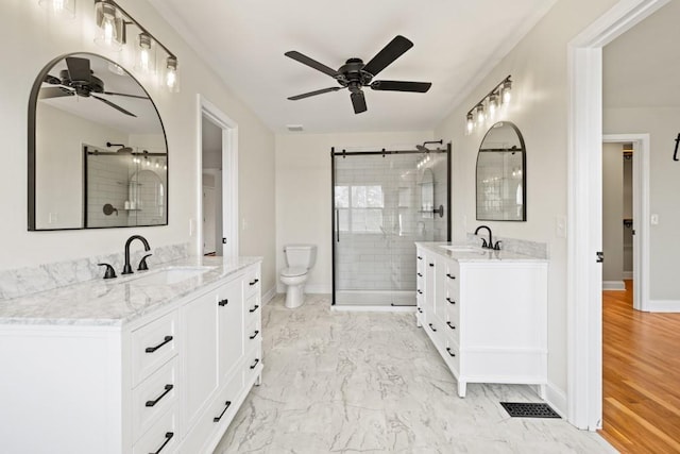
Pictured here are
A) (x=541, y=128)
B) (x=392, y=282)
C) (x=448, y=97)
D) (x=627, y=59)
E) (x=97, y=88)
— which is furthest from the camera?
(x=392, y=282)

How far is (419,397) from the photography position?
210cm

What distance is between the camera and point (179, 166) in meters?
2.23

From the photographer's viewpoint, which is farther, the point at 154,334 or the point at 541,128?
the point at 541,128

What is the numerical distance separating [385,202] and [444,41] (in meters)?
2.23

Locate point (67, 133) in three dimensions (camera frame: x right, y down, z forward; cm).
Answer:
(-117, -40, 138)

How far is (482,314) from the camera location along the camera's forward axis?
2094mm

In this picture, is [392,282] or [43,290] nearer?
[43,290]

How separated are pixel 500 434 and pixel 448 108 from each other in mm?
3307

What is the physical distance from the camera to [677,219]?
12.8ft

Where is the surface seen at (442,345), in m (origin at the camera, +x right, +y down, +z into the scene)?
(0.80, 0.92, 2.52)

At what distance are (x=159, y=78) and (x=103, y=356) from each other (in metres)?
1.74

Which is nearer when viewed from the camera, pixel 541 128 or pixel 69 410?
pixel 69 410

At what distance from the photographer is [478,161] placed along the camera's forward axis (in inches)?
125

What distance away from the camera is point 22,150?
1194mm

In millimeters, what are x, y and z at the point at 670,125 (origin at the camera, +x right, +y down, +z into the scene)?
(3977, -1213, 3883)

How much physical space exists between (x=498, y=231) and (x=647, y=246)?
2663 millimetres

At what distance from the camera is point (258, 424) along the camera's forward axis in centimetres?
182

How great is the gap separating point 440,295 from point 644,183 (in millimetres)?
3354

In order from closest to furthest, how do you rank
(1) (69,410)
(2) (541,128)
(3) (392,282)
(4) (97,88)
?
(1) (69,410), (4) (97,88), (2) (541,128), (3) (392,282)

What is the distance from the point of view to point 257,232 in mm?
4070

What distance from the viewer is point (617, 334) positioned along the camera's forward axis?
3.14 metres

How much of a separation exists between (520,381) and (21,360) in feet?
7.99
